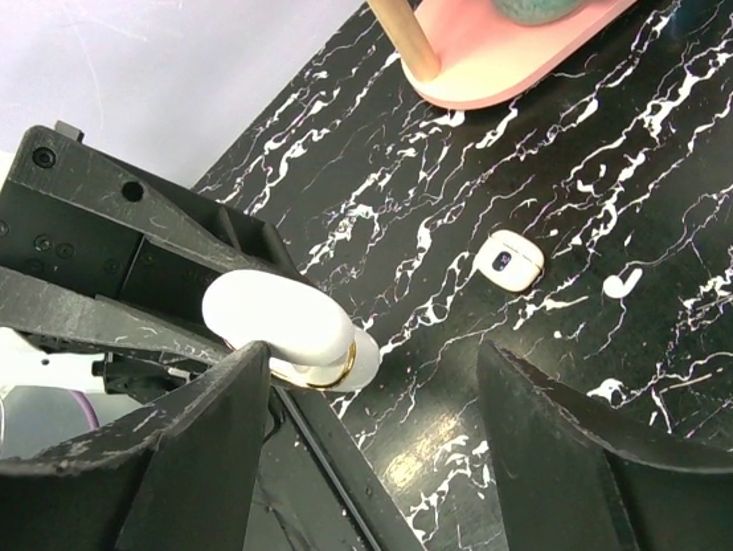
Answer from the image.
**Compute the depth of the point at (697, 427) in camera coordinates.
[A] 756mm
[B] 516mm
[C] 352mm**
[C] 352mm

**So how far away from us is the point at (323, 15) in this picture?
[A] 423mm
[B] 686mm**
[B] 686mm

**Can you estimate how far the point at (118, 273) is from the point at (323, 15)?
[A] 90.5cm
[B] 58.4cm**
[B] 58.4cm

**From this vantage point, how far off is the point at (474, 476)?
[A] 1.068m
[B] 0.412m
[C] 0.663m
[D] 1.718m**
[B] 0.412m

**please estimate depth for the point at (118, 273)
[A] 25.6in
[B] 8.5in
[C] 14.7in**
[B] 8.5in

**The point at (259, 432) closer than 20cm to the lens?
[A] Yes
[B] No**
[A] Yes

